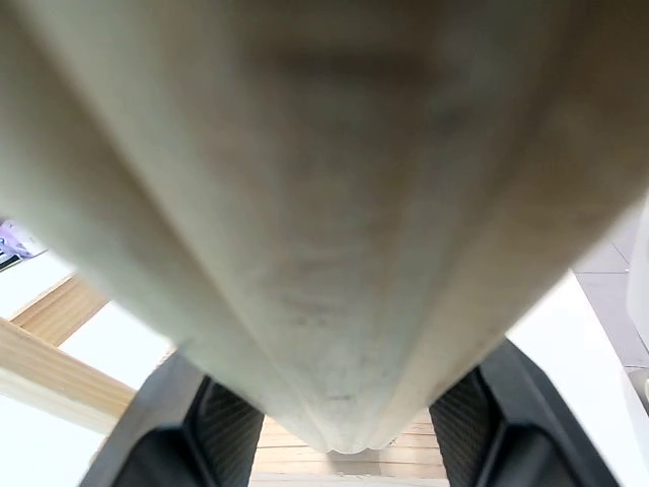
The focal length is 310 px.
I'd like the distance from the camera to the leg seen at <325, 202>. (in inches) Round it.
about 2 inches

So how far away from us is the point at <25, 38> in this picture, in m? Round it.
about 0.05 meters

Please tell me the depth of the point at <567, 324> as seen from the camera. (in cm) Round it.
about 26 centimeters

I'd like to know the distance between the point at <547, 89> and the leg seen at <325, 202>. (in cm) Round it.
about 4 centimeters

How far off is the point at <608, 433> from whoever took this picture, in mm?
about 183 millimeters

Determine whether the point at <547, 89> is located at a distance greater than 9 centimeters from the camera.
no

